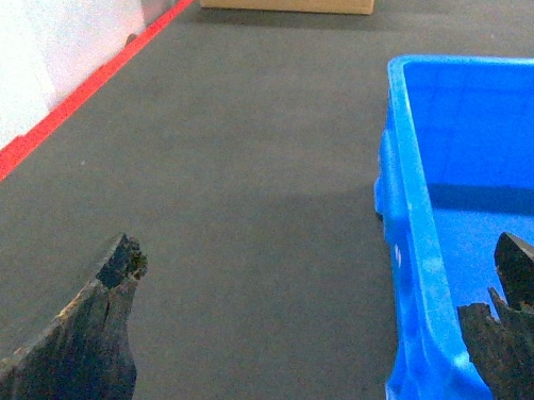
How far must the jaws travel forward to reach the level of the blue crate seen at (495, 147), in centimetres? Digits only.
34.0
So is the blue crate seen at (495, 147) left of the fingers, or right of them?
right
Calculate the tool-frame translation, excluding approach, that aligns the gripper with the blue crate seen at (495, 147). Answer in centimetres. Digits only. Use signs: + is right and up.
(23.2, -16.7)
